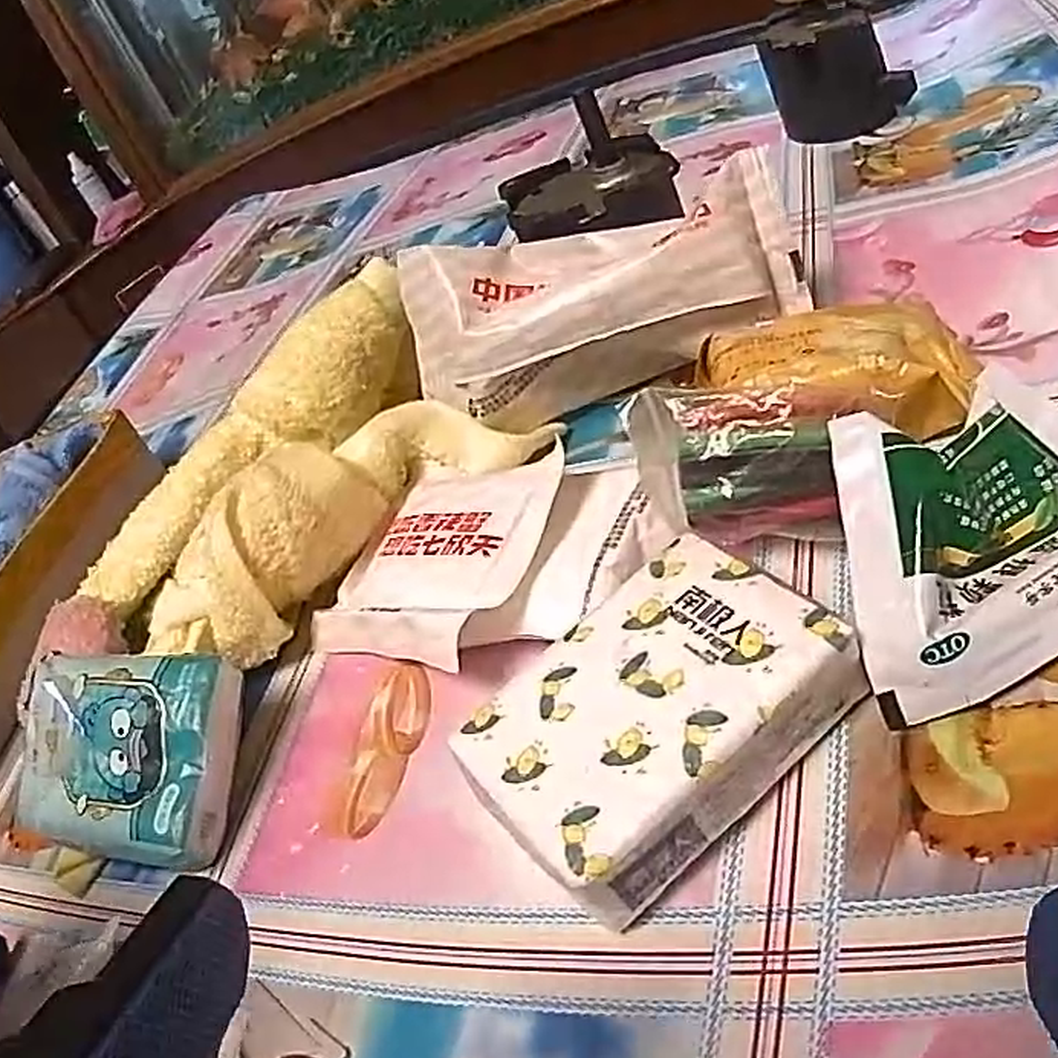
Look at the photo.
What's the grasp width for the box at 645,734? I need it in cm. A rough figure will do. Digits only.

7

How far into the scene is the box at 645,734, counting from the camera? I need it in cm. A rough figure will do. Digits only.

18

